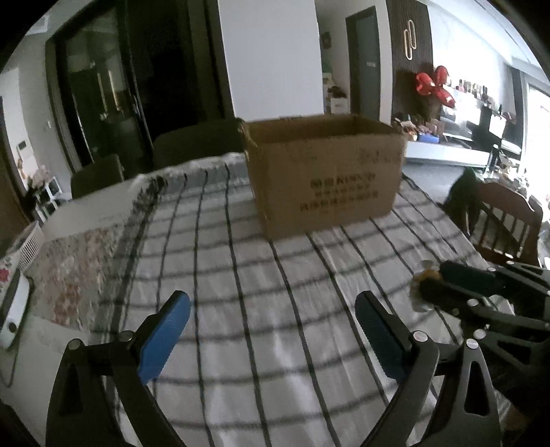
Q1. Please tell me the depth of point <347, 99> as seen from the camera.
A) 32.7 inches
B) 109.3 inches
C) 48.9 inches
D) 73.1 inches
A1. B

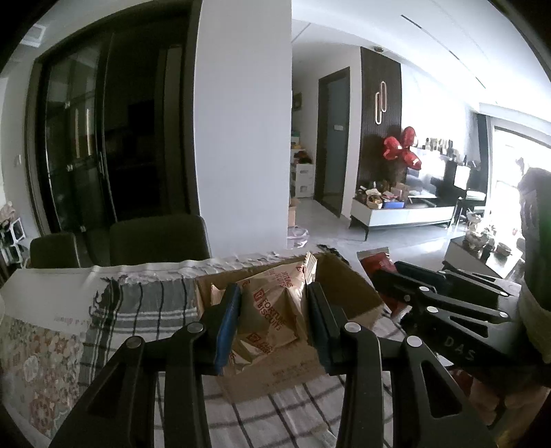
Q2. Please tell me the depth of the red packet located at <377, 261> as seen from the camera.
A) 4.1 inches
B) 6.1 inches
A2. B

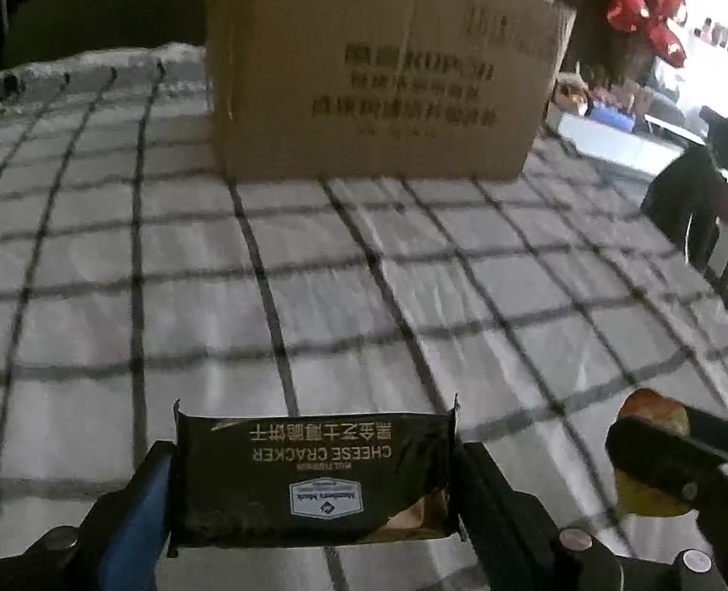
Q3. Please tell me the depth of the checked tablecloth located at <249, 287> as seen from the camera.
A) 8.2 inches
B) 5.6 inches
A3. A

